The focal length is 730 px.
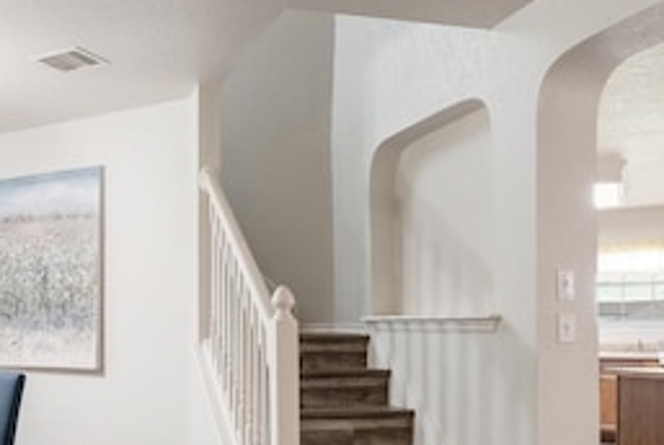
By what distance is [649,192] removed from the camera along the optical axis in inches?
296

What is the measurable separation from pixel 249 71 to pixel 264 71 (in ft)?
0.38

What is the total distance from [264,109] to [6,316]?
94.5 inches

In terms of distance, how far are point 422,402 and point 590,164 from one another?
1408 millimetres

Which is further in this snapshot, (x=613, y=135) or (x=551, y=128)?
(x=613, y=135)

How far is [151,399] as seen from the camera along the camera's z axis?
4084mm

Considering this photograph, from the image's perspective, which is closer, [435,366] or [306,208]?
[435,366]

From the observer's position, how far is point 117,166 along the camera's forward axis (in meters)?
4.34

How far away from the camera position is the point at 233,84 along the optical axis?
563cm

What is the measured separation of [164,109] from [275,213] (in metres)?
1.44

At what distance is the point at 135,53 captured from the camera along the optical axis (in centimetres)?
346

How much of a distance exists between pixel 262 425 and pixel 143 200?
187 centimetres

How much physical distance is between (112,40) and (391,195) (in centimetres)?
211

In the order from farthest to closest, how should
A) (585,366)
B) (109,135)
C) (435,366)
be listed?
1. (109,135)
2. (435,366)
3. (585,366)

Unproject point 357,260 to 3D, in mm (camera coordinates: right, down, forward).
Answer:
(146, 268, 4985)

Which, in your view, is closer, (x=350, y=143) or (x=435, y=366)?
(x=435, y=366)

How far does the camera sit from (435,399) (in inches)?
146

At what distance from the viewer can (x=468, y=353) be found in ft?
11.3

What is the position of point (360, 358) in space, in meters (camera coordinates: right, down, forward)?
(0.15, 0.82, 4.39)

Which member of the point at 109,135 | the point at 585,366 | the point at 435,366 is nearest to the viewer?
the point at 585,366

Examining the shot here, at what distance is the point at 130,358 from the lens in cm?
416

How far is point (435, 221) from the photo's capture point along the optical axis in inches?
174

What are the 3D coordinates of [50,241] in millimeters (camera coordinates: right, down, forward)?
(-1764, 117, 4407)
